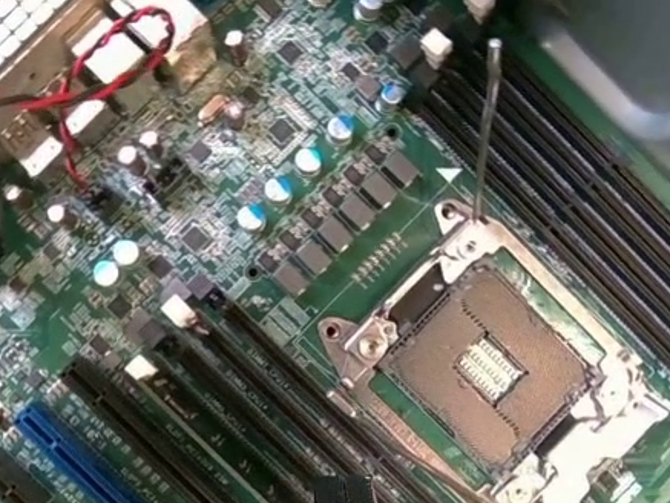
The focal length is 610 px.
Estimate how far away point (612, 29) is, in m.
0.181
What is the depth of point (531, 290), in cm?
20.5
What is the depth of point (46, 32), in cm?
16.4
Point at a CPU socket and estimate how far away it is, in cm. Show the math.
Location: (476, 355)
Opposite edges: (406, 459), (565, 287)
Size in pixels = sqrt((565 - 406)^2 + (459 - 287)^2) = 234 px
Physical size ≈ 8.0 cm
Depth = focal length * physical size / size in pixels = 610 * 8.0 / 234 = 20.9 cm
